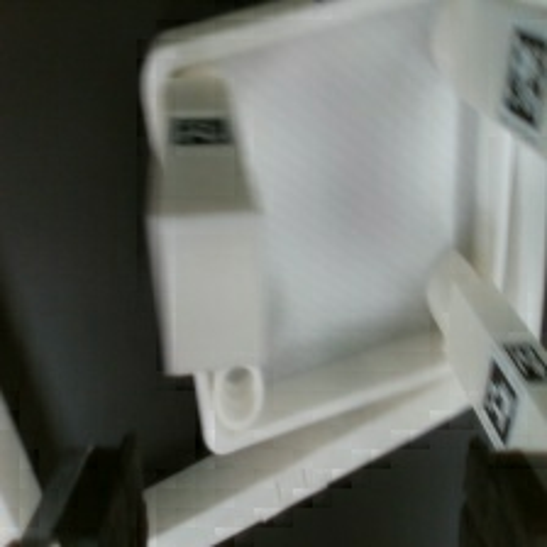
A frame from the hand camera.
I want to know how far the point at (494, 308) is from the camera. Give it in centimeters. Answer: 23.4 cm.
From this vantage point, how far off is the point at (257, 501), in centimeters? Answer: 28.0 cm.
Give the depth of the point at (396, 235) relative to the camera. Give it in centimeters. Answer: 27.8 cm.
I wonder if the point at (274, 179) is further away from the camera than the point at (355, 343). Write 1 for yes and 0 for no. Answer: 0
I need the actual distance from the point at (355, 343) to the point at (396, 235), not the on-screen one. Give it in centimeters. Answer: 5.5 cm.
